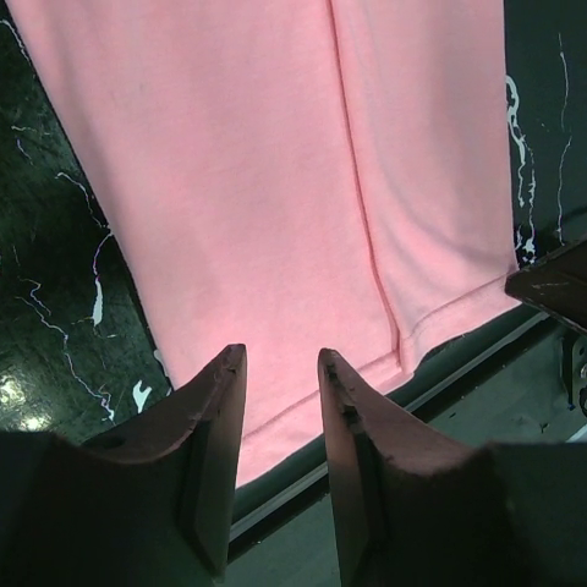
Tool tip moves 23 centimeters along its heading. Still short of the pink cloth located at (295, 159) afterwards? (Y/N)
N
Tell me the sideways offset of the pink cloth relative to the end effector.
Looks like 0.4 centimeters to the right.
